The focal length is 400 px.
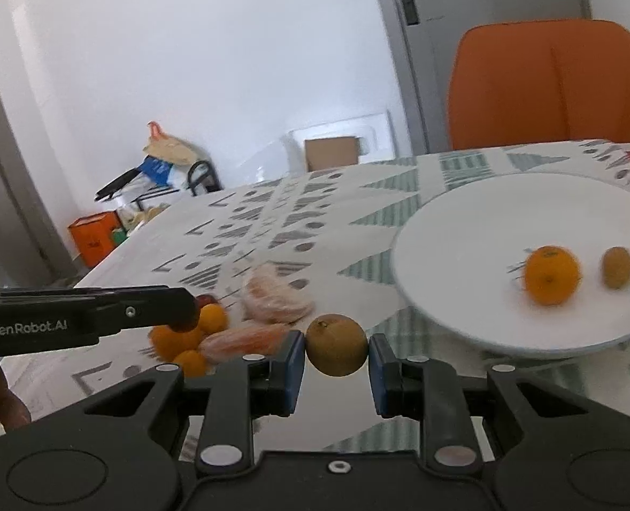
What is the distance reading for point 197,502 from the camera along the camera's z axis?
4.7cm

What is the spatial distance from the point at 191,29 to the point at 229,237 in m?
1.638

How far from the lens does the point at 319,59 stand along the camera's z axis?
157.2cm

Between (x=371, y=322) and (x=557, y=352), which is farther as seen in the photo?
(x=371, y=322)

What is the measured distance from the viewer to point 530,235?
0.932ft

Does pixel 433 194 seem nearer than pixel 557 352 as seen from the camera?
No

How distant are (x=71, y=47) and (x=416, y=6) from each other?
1903 millimetres

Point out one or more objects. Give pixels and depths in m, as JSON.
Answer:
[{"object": "brownish-yellow round fruit", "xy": [336, 344], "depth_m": 0.128}, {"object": "smaller olive-brown fruit", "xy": [617, 267], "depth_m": 0.201}]

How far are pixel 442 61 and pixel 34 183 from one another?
252.4 centimetres

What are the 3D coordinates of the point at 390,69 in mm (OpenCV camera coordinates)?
(306, -780, 1522)

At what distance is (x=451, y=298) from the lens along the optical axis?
247mm

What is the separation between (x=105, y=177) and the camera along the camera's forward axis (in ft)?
7.316

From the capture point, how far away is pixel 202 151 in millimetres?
1960

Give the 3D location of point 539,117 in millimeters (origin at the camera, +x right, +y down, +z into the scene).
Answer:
(411, -255, 620)

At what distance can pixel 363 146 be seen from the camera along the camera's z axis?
171.0cm

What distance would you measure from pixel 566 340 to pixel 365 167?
38.1 cm

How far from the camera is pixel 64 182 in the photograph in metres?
2.345

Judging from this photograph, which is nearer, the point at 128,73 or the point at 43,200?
the point at 128,73
